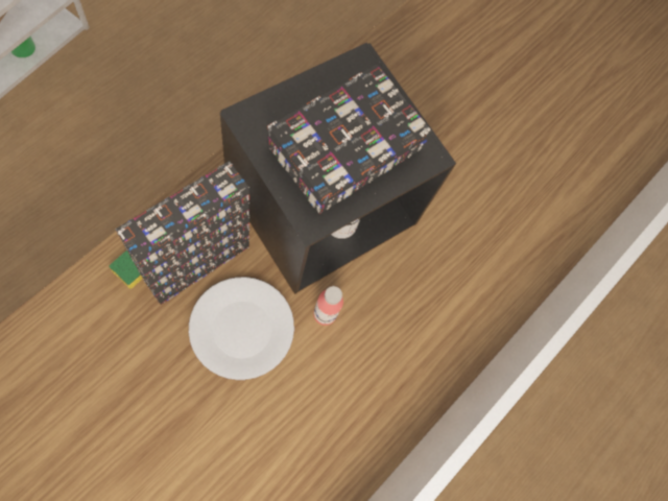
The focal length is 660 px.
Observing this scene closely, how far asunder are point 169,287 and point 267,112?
373 millimetres

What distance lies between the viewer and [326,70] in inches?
45.19

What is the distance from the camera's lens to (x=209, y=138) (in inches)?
83.74

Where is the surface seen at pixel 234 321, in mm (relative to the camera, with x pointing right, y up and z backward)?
(-193, -138, -1273)

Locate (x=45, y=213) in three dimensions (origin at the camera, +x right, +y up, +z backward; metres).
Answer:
(-0.864, 0.111, -1.983)

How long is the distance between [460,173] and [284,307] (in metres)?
0.497

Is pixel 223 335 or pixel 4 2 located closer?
pixel 223 335

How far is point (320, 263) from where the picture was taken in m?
1.328

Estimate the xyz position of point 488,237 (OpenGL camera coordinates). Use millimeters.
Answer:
(333, 28, -1400)

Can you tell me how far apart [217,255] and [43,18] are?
1.252 m

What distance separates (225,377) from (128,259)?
0.294m

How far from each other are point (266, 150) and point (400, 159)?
22.1 cm

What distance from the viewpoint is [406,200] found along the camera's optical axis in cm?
135.7

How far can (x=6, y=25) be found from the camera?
6.551 feet

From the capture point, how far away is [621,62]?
5.236 feet

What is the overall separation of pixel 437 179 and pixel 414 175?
10.2 centimetres

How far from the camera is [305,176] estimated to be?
1013 millimetres

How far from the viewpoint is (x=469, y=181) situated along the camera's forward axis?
1.439 meters

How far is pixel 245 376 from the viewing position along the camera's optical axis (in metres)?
1.224
